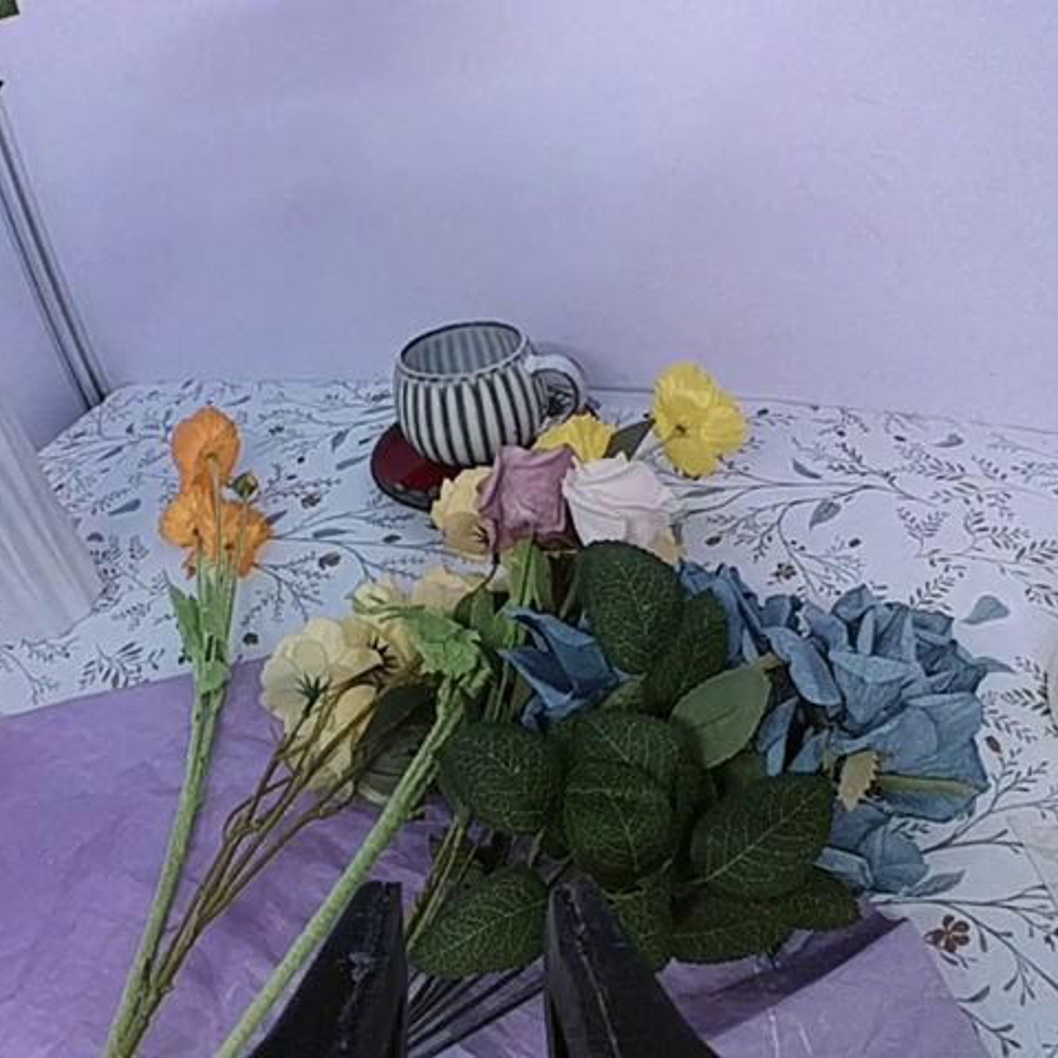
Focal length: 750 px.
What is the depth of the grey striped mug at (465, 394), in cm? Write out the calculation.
True span ≈ 10.2 cm
Endpoints: (402, 426), (544, 355)
Span in pixels = √((544 − 402)² + (426 − 355)²) = 159 px
Distance = focal length × true span / span in pixels = 750 × 10.2 / 159 = 48.1 cm
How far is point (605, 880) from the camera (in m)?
0.205
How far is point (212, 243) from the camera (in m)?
0.629
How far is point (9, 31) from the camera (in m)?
0.540
